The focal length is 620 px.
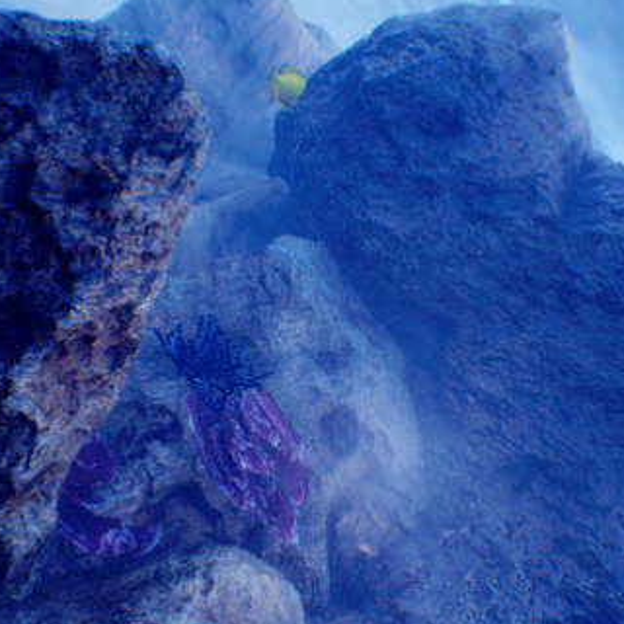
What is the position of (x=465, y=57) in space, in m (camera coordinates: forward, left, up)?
(7.16, -1.70, 2.78)

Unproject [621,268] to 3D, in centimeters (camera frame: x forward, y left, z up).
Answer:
(624, -306, 41)

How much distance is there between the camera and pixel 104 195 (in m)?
3.26

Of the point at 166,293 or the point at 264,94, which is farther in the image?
the point at 264,94

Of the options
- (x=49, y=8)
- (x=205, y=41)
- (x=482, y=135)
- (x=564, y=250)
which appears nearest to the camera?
(x=564, y=250)

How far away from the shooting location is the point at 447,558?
641 centimetres

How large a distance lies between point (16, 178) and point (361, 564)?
16.2 ft

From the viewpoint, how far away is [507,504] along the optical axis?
21.3 feet

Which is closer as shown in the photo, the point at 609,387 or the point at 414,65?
the point at 609,387

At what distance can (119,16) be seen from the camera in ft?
34.8

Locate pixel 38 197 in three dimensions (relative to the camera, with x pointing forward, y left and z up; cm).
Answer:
(310, 134, 54)

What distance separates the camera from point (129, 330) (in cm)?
372

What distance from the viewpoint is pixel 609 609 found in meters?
5.62

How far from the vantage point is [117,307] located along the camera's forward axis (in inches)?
138

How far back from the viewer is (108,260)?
3.33 m

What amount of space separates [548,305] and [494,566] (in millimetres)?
2768

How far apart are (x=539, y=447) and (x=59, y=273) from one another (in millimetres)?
5254

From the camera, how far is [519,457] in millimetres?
6626

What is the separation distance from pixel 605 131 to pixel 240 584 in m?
20.1

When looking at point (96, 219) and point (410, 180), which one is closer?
point (96, 219)

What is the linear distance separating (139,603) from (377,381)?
3.96 metres

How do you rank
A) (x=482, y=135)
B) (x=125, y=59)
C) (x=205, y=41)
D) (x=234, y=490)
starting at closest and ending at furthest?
(x=125, y=59), (x=234, y=490), (x=482, y=135), (x=205, y=41)

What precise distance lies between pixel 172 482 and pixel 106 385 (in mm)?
1874
